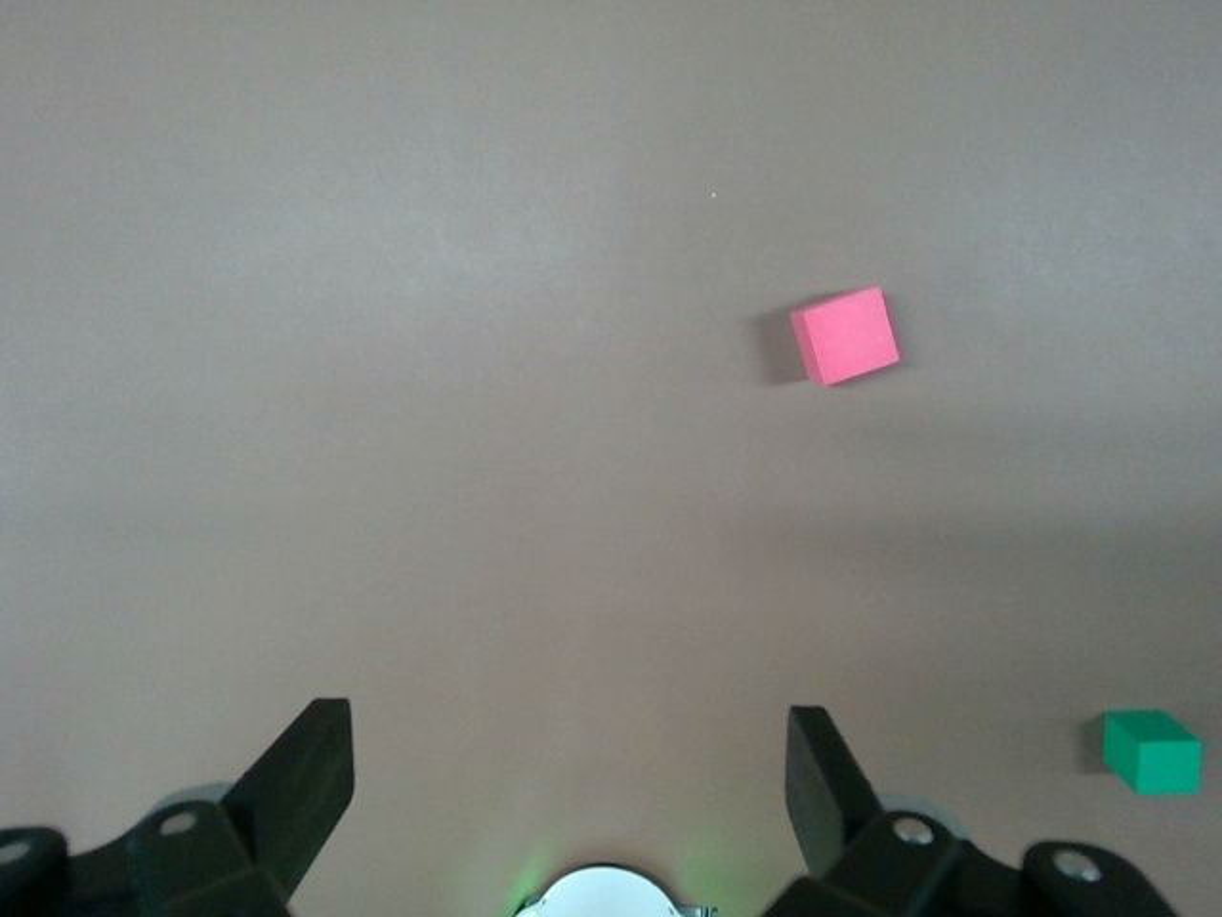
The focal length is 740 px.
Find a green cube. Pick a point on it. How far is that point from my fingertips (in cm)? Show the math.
Where the fingertips would meet: at (570, 746), depth ≈ 16.4 cm
Green cube: at (1152, 749), depth ≈ 62.0 cm
Ahead = object depth − fingertip depth = 62.0 − 16.4 = 45.6 cm
Right of the fingertips ≈ 46.2 cm
Down from the fingertips ≈ 17.7 cm
Distance = √(ahead² + right² + down²) = √(45.6² + 46.2² + 17.7²) = 67.3 cm
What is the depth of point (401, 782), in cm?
72.8
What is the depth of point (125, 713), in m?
0.735
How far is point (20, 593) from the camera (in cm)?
71.7
